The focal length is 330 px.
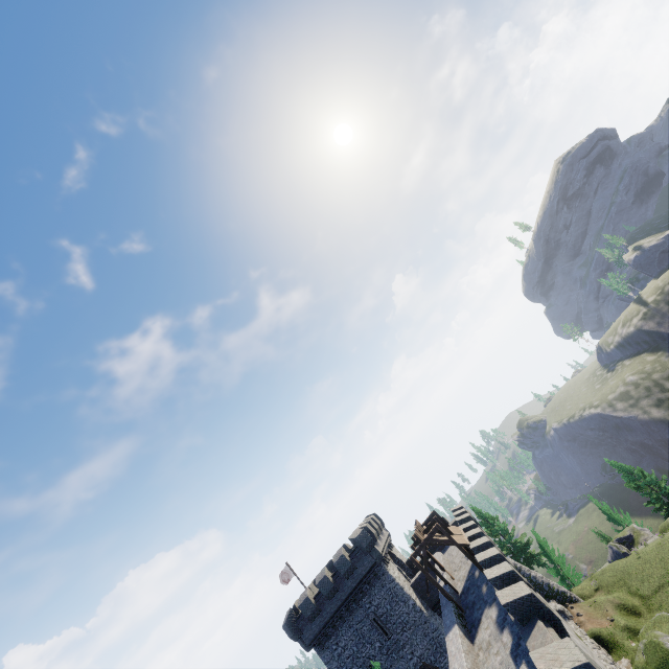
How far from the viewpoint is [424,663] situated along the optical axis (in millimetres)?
29094

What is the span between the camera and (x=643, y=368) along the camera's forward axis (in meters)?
79.9

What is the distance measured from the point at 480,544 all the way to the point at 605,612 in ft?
55.2

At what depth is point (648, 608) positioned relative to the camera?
27.0 metres

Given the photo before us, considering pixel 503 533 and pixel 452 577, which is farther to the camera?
pixel 503 533

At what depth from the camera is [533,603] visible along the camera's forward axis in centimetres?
1348

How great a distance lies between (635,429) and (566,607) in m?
65.5

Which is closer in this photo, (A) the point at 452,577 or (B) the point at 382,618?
(A) the point at 452,577

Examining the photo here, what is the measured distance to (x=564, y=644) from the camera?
32.9ft

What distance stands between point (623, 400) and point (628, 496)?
69.9 ft

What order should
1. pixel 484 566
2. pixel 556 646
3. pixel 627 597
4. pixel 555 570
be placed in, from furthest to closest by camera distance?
pixel 555 570
pixel 627 597
pixel 484 566
pixel 556 646

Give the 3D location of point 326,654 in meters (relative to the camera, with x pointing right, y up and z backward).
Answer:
(-0.73, -29.69, -31.00)

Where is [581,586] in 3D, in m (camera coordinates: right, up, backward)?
(25.20, -25.73, -34.09)

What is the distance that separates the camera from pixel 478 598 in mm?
21297

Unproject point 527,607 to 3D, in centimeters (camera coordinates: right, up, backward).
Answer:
(777, -1101, -1348)

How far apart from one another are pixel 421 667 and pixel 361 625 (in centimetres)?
581

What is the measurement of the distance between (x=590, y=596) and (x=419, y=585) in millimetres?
16455

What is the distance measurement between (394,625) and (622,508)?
7582 centimetres

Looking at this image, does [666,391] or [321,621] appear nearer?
[321,621]

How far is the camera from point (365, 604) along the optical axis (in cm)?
3158

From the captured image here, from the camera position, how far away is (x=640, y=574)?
2966cm

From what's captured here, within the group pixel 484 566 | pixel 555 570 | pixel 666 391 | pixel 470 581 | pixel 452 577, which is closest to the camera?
pixel 484 566

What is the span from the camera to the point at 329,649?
31.1m
